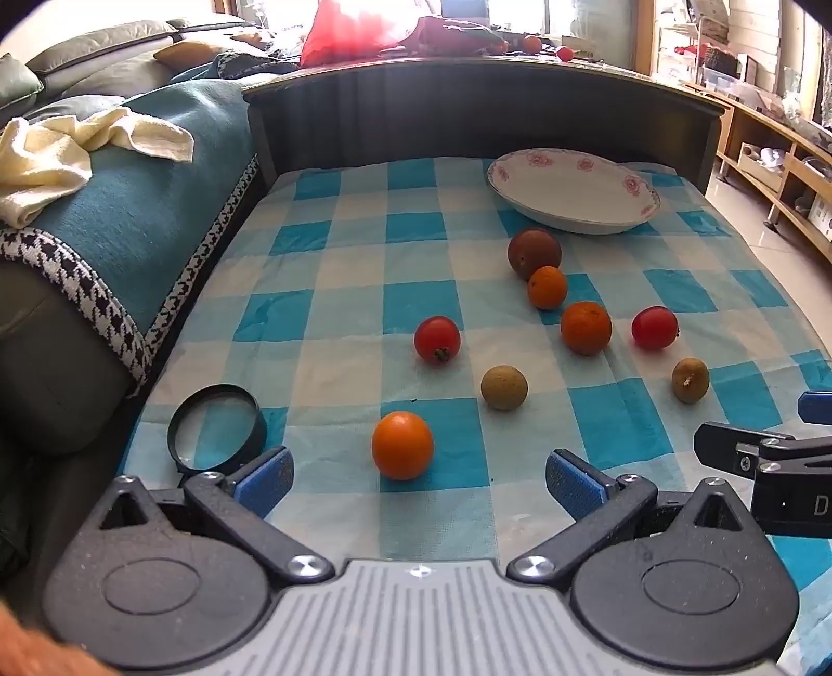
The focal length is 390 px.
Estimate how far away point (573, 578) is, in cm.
6.1
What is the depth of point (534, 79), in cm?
34.2
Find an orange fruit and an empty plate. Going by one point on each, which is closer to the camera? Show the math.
Orange fruit: pixel (402, 444), depth ≈ 17.7 cm
Empty plate: pixel (572, 190), depth ≈ 37.5 cm
Compare the depths: 17.7 < 37.5
Closer to the camera: orange fruit
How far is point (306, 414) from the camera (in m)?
0.22
